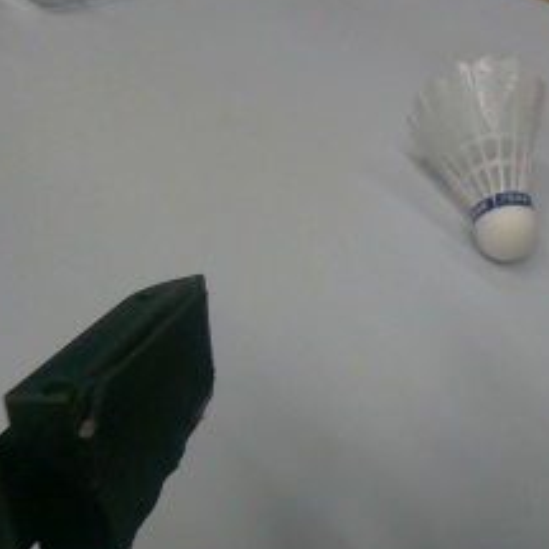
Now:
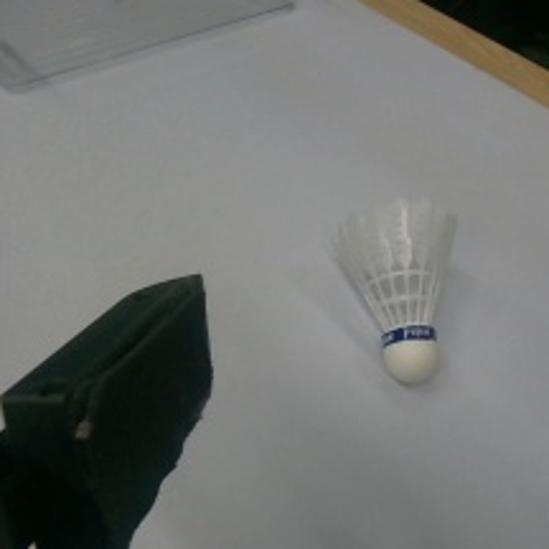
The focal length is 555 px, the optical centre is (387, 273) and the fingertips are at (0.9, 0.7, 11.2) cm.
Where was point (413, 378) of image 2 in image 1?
[508, 253]
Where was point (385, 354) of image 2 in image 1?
[475, 227]
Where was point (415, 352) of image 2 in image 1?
[513, 218]
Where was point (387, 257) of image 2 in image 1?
[475, 121]
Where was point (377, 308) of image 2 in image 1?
[464, 181]
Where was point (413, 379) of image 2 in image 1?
[506, 256]
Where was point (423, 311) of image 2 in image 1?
[518, 176]
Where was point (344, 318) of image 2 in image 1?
[422, 204]
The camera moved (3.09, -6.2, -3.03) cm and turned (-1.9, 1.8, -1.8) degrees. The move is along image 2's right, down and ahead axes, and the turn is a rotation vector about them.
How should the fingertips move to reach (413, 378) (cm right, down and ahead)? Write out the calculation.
Match in image 1: (508, 253)
Lens distortion: small
With the camera's turn undone = (508, 253) rotated by (1.9, -1.8, 1.8) degrees = (491, 238)
Shift in y = 238 - 378 = -140 px
Pixels from centre = 238 - 273 = -35 px
Depth = (focal length * move down - pixels from centre * move ahead) / shift = (555 * (-6.2) - (-35) * (-3.03)) / (-140) = (-3441 - 106.05) / (-140) = -3547.05 / (-140) = 25.3 cm
Right of the camera = (x - centre x) * depth / focal length = (413 - 387) * 25.3 / 555 = 1.2 cm
Down from the camera = (y - centre y) * depth / focal length = (378 - 273) * 25.3 / 555 = 4.8 cm
Offset = (right, down, depth) - fingertips = (1.2, 4.8, 25.3) - (0.9, 0.7, 11.2) = (0.3, 4.1, 14.1) cm
Between the fingers? no
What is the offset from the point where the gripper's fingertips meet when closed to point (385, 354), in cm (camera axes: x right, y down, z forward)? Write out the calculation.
Match in image 1: (475, 227)
Lens distortion: small
With the camera's turn undone = (475, 227) rotated by (1.9, -1.8, 1.8) degrees = (459, 211)
Shift in y = 211 - 354 = -143 px
Pixels from centre = 211 - 273 = -62 px
Depth = (focal length * move down - pixels from centre * move ahead) / shift = (555 * (-6.2) - (-62) * (-3.03)) / (-143) = (-3441 - 187.86) / (-143) = -3628.86 / (-143) = 25.4 cm
Right of the camera = (x - centre x) * depth / focal length = (385 - 387) * 25.4 / 555 = -0.1 cm
Down from the camera = (y - centre y) * depth / focal length = (354 - 273) * 25.4 / 555 = 3.7 cm
Offset = (right, down, depth) - fingertips = (-0.1, 3.7, 25.4) - (0.9, 0.7, 11.2) = (-1.0, 3.0, 14.2) cm
Between the fingers? no
